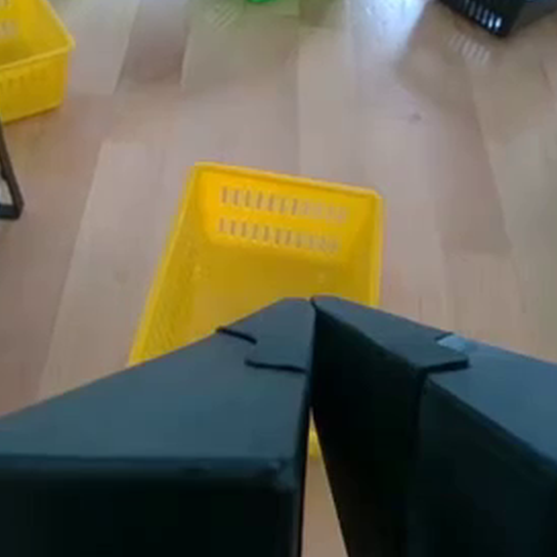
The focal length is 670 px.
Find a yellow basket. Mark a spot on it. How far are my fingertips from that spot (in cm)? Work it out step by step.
Where the fingertips would meet: at (310, 327), depth ≈ 11.0 cm
Yellow basket: at (275, 238), depth ≈ 42.4 cm
Forward = object depth − fingertip depth = 42.4 − 11.0 = 31.4 cm
Right of the fingertips ≈ 0.7 cm
Down from the fingertips ≈ -0.2 cm
Distance = √(forward² + right² + down²) = √(31.4² + 0.7² + (-0.2)²) = 31.4 cm
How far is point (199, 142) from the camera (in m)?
0.481
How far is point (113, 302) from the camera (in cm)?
39.3
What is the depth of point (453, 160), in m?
0.498
